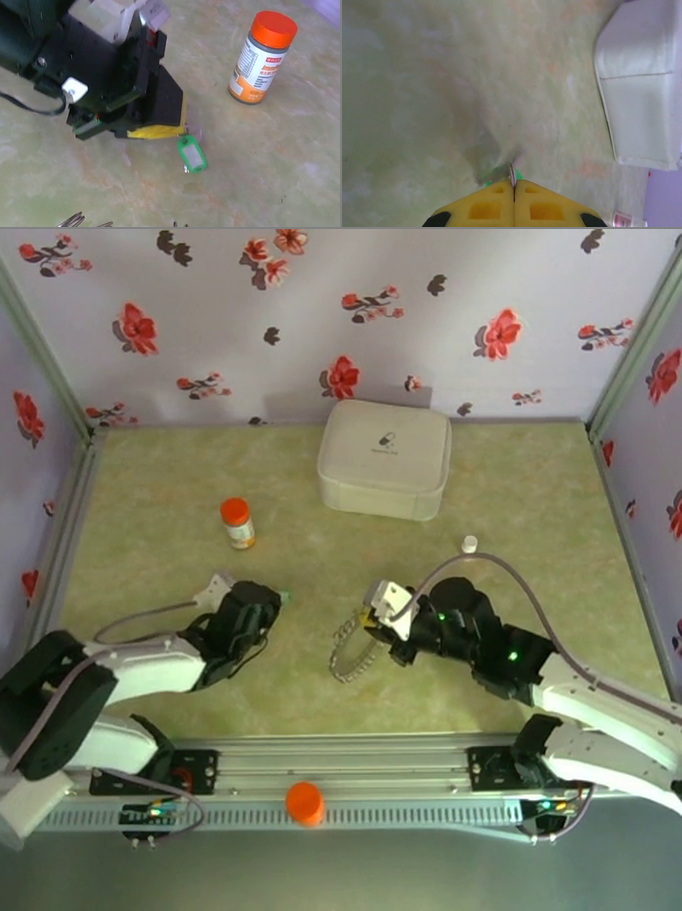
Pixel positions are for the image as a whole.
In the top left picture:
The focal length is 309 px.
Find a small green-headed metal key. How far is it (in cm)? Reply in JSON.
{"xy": [191, 155], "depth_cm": 31.4}
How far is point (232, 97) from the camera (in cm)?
42.8
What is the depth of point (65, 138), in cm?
33.8
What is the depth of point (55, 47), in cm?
19.7
